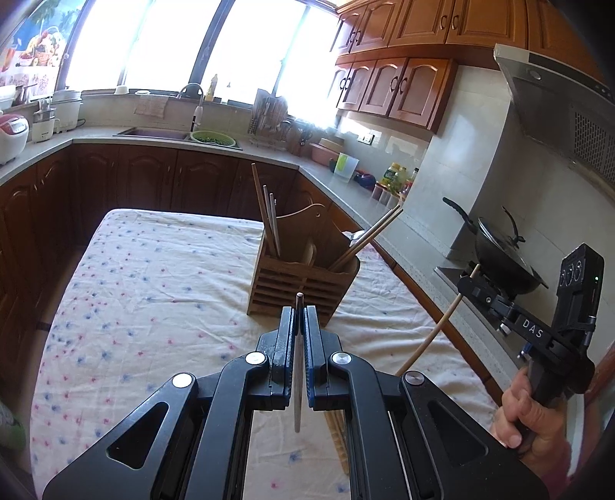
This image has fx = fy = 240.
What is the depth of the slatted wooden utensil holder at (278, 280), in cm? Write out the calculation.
Real size: about 15.0 cm
Edges: (257, 255), (358, 271)
Size in the image = sqrt((358 - 257)^2 + (271 - 255)^2) = 102 px
Depth = focal length * real size / size in the image = 240 * 15.0 / 102 = 35.3 cm
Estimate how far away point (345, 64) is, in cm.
140.4
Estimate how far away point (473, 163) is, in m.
0.700
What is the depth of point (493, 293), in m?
0.158
